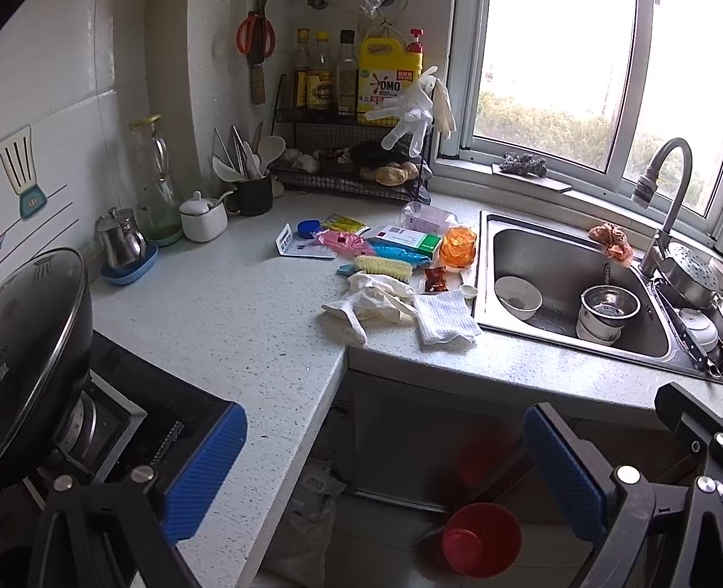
Looking at this photo, what's the depth of the spot at pixel x=347, y=479 (centimetres)? Answer in a sentence.
=> It's 76.9 cm away.
I want to know how far the spot at pixel x=550, y=555 is from the camera. Measure in centimetres. Answer in a sentence.
=> That's 66.9 cm.
Roughly how much farther back than the spot at pixel x=369, y=395 is the spot at pixel x=168, y=245 (centimetres)? Answer in a sentence.
=> Depth difference is 12.2 cm.
Report the depth value at the spot at pixel x=459, y=559. Measure in centimetres. Answer in a sentence.
=> I'd estimate 68.3 cm.
Do you think the spot at pixel x=489, y=340 or the spot at pixel x=465, y=103 is closer to the camera? Answer in a sentence.
=> I'd say the spot at pixel x=489, y=340.
Roughly how far is the spot at pixel x=459, y=559 from the spot at pixel x=347, y=479 in the actual scene (centimetres)? Answer in a sentence.
=> My estimate is 42.0 cm.
